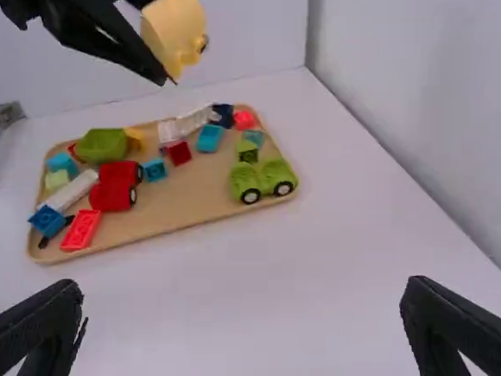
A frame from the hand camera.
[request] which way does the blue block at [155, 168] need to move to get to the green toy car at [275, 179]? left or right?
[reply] right
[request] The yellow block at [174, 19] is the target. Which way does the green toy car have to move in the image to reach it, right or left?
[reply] left
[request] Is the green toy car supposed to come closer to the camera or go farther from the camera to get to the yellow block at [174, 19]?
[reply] closer
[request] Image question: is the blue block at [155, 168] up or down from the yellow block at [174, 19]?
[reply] down
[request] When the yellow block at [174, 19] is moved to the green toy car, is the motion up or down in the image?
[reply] down
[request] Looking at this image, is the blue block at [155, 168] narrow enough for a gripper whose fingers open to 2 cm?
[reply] no
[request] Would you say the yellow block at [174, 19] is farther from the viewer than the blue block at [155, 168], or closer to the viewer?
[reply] closer
